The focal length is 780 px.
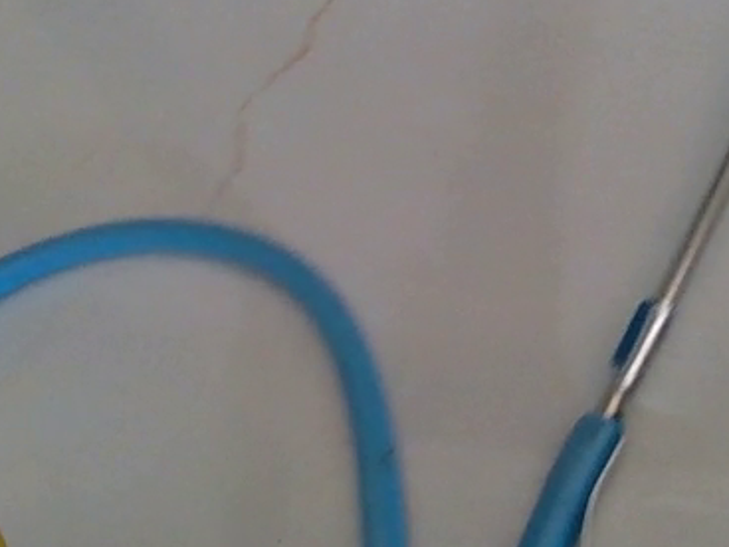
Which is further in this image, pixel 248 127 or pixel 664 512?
pixel 248 127

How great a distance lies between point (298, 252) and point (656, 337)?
82 mm

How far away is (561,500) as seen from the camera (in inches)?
5.43

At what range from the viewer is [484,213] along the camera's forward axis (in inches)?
6.94

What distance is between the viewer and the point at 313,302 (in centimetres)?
17.3

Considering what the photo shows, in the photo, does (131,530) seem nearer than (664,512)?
No

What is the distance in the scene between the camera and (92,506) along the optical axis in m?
0.166

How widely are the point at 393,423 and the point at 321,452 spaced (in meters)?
0.016

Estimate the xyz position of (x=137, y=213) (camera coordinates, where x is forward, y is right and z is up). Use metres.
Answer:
(0.202, -0.058, 0.016)

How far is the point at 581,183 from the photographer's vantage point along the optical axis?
0.173 metres

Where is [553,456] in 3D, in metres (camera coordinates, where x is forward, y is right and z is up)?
(0.146, 0.036, -0.034)

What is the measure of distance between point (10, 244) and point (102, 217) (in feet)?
0.086

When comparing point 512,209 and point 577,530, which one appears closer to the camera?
point 577,530

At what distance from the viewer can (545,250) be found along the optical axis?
0.550 ft

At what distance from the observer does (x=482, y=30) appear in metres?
0.202

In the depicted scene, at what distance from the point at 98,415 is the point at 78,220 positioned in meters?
0.056

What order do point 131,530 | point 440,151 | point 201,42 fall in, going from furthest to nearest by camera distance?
point 201,42, point 440,151, point 131,530

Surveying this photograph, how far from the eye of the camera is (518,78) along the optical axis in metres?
0.192

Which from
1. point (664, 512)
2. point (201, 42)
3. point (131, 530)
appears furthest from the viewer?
point (201, 42)

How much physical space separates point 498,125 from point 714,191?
0.169 feet

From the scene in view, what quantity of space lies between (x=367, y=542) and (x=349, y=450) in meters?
0.019

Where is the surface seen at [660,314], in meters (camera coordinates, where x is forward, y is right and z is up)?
(0.153, 0.059, -0.008)

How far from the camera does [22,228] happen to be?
0.209 m
